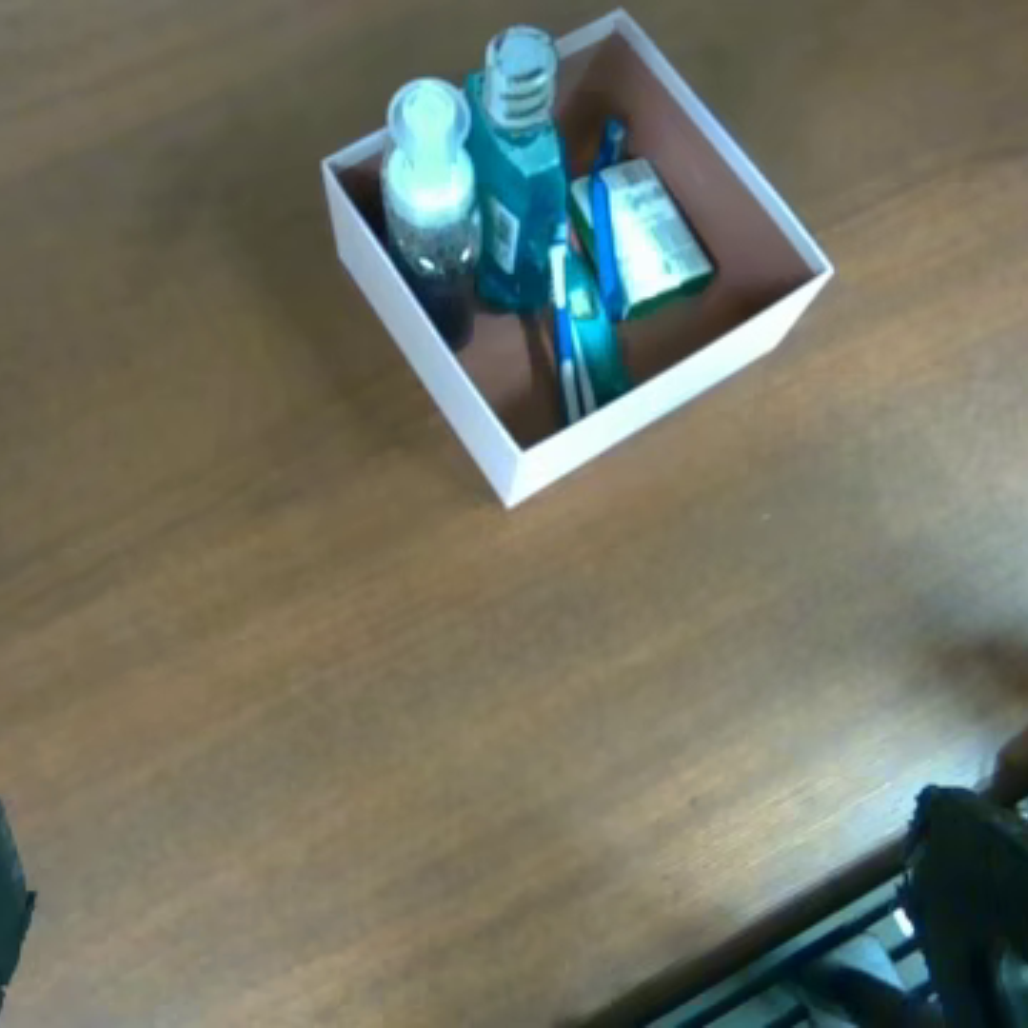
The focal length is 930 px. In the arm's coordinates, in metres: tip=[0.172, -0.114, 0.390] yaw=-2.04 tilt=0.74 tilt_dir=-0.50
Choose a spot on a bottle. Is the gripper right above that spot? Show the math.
Bottle: pixel (515, 144)
Going straight down, the gripper lands at: (450, 798)
Error right in the image ≈ 0.026 m
Error up in the image ≈ 0.292 m
Image right, in the arm's axes = (cos(yaw), sin(yaw)) = (cos(-2.04), sin(-2.04)) = (-0.452, -0.892)
Image up, in the arm's axes = (-sin(yaw), cos(yaw)) = (0.892, -0.452)
Move = error right × image right + error up × image up = 0.026 × (-0.452, -0.892) + 0.292 × (0.892, -0.452) = (0.249, -0.155) m
Goal = tip + move = (0.172, -0.114) + (0.249, -0.155) = (0.421, -0.269) m
Distance to move = √(0.249² + (-0.155)²) = 0.293 m
Lined up (within 0.02 m)? 0.293 ≥ 0.02, so no
